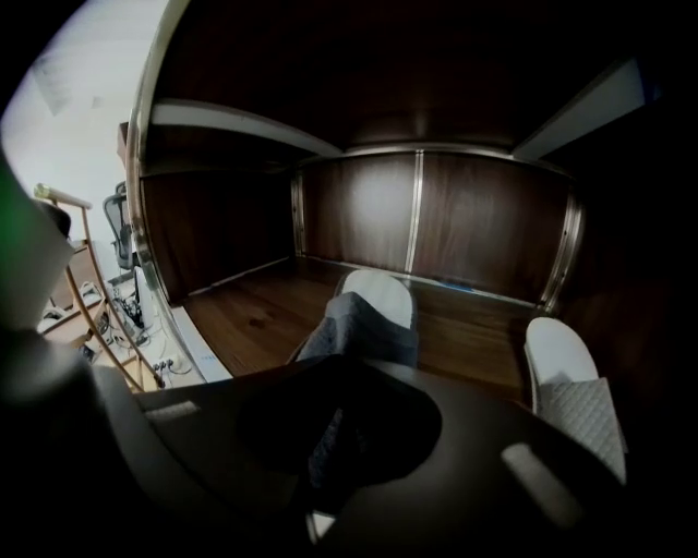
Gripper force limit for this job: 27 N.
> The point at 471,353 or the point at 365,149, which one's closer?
Pretty sure it's the point at 471,353.
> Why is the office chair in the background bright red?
The office chair in the background isn't red; it looks dark, close to black.
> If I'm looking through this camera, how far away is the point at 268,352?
The camera is 173 millimeters from the point at 268,352.
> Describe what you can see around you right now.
I'm looking into a dark brown, wood-look compartment with silvery metal trim along its edges. Two pale, rounded pieces with grey fabric or padded material stand near the front, apparently part of my gripper. To the left, outside the compartment, there is a bright room with an office chair, a light wooden frame and some cables on the floor.
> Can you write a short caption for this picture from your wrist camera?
A wide-angle look inside a dark wooden cabinet with metal-edged panels.
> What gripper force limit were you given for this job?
The gripper force limit for this job is 27 N.
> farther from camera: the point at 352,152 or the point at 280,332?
I think the point at 352,152.
